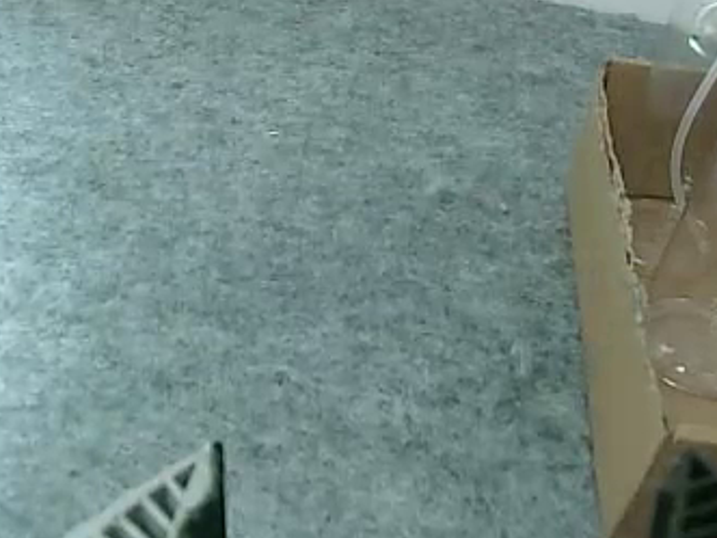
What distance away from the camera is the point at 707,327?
12.24 inches

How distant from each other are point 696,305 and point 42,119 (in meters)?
0.240

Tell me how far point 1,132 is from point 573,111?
8.74 inches

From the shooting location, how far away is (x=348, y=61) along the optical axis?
1.344ft

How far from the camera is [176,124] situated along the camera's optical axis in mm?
367

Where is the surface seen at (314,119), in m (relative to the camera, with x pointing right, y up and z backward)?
(-0.017, 0.057, -0.377)

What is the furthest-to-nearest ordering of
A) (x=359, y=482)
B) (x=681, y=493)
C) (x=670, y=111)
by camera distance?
(x=670, y=111), (x=359, y=482), (x=681, y=493)

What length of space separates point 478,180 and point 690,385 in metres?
0.110

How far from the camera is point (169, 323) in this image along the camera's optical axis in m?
0.294

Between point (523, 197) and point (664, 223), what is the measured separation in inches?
1.94

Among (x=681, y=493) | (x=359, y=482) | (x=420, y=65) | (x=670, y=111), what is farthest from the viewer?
(x=420, y=65)

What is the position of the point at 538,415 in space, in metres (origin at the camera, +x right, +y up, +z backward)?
(0.052, -0.043, -0.283)

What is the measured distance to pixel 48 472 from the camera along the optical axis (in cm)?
25.2

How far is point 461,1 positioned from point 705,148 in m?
0.172

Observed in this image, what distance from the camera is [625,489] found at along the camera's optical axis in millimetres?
240

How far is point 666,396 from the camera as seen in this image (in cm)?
29.1

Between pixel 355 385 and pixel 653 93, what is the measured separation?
0.442ft

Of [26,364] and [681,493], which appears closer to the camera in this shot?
[681,493]

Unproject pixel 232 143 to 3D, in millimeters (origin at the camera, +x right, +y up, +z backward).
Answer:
(-47, 46, -361)

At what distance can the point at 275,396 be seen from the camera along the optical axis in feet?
0.912

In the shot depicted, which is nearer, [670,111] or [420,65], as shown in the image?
[670,111]

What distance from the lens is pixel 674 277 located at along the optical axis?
321 mm

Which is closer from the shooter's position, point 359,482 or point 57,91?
point 359,482
